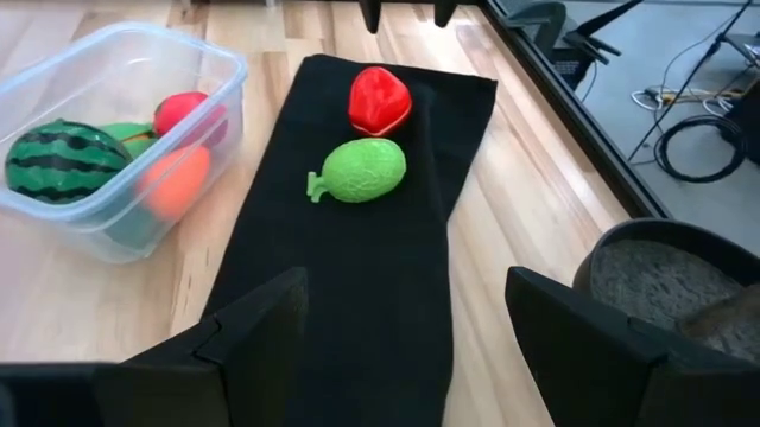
What depth would a depth sensor at the camera report for the striped watermelon seen at (65, 154)?
(A) 0.314 metres
(B) 0.153 metres
(C) 0.107 metres
(D) 0.219 metres
(D)
From the wrist camera view, is the striped watermelon seen at (65, 154) on the gripper's left side?
(A) No
(B) Yes
(B)
Determine, in the wrist camera frame, whether the TCP must shift up or down to point straight at the striped watermelon seen at (65, 154).
(A) up
(B) down
(A)
